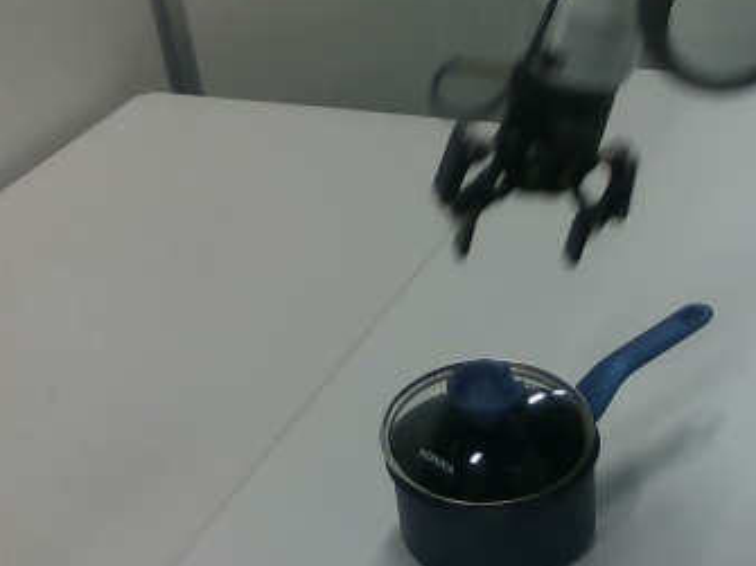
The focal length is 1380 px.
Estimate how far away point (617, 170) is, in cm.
103.0
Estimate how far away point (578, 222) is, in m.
1.063
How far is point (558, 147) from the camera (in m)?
0.969
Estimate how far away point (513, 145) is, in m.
0.989
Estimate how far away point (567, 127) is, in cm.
95.9
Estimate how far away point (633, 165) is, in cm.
102.4
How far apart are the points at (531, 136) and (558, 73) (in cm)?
5.5
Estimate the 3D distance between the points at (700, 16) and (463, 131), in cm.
24.2
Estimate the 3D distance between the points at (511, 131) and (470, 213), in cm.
7.1
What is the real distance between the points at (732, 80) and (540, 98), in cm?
17.1
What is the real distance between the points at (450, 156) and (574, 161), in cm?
9.1
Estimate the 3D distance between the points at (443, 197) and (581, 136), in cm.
11.2
